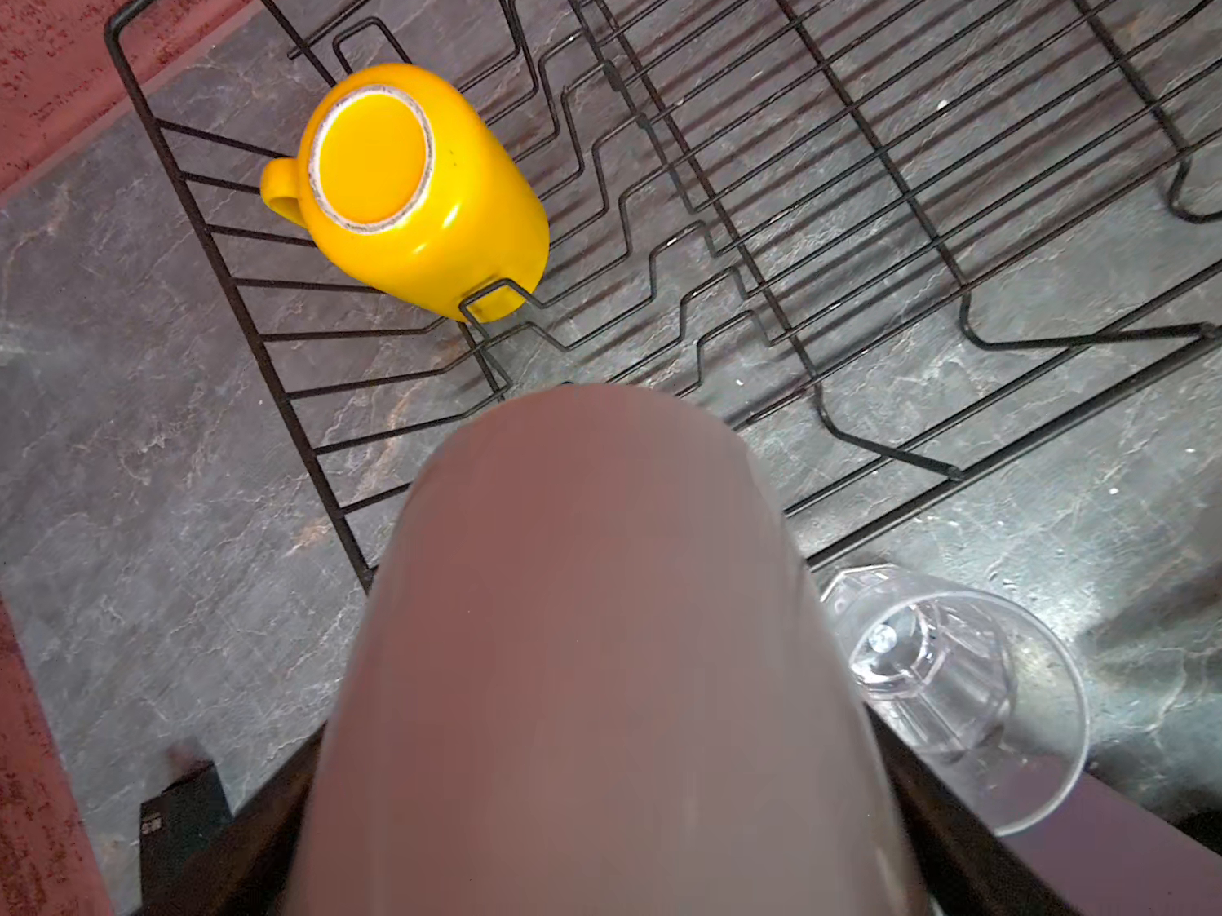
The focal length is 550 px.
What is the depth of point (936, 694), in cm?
28.1
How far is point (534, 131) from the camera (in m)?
0.324
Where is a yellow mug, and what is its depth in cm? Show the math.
Pixel: (413, 200)
Edges: (355, 278), (486, 127)
Apparent size = √((486 - 355)² + (278 - 127)²) = 200 px
Physical size ≈ 7.4 cm
Distance = focal length · physical size / apparent size = 550 · 7.4 / 200 = 20.4 cm
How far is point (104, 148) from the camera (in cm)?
37.6
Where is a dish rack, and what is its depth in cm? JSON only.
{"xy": [853, 152], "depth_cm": 29.5}
